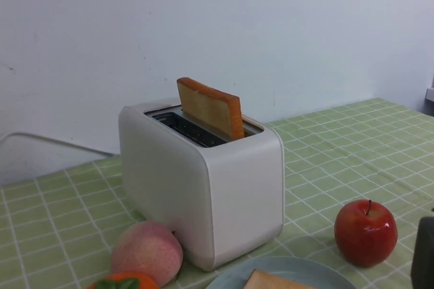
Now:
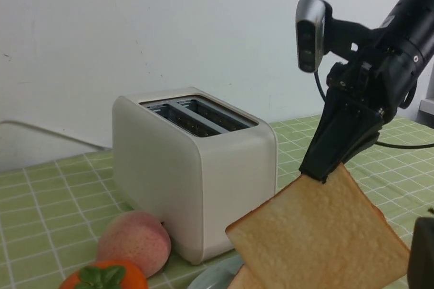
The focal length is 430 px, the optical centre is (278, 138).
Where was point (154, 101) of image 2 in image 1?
[159, 110]
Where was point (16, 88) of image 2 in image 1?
[23, 101]
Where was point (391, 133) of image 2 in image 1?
[398, 125]
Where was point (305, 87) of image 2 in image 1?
[309, 84]
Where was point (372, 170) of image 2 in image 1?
[380, 165]
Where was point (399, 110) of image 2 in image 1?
[405, 101]
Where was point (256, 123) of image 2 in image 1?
[261, 129]
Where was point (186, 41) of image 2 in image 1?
[189, 44]
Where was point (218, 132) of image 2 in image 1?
[223, 140]
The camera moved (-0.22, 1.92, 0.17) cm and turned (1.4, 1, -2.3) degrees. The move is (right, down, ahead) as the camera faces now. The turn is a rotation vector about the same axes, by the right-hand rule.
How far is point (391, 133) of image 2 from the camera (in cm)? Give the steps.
In image 1: (398, 125)
Lens distortion: small
With the camera's turn undone = (398, 125) rotated by (-1.4, -1, 2.3) degrees = (390, 140)
Shift in y = 140 - 133 = 7 px, too small to triangulate
Depth by eye: about 105.6 cm
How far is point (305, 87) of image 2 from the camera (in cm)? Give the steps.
In image 1: (309, 84)
Lens distortion: small
With the camera's turn undone = (309, 84) rotated by (-1.4, -1, 2.3) degrees = (303, 96)
Shift in y = 96 - 87 = 9 px, too small to triangulate
Depth by eye: about 104.2 cm
